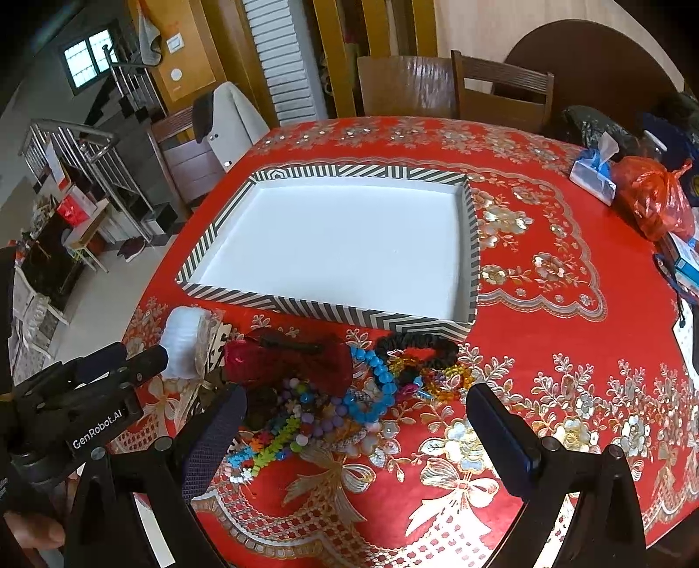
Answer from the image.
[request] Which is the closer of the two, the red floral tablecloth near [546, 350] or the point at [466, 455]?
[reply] the point at [466, 455]
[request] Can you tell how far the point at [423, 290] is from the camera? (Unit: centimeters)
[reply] approx. 26.1 cm
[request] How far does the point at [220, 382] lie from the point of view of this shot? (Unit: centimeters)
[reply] approx. 21.3 cm
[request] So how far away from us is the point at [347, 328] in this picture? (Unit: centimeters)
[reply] approx. 25.5 cm
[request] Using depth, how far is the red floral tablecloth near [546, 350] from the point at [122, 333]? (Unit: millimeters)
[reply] approx. 2025 mm
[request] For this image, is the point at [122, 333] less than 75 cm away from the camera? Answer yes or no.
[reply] no
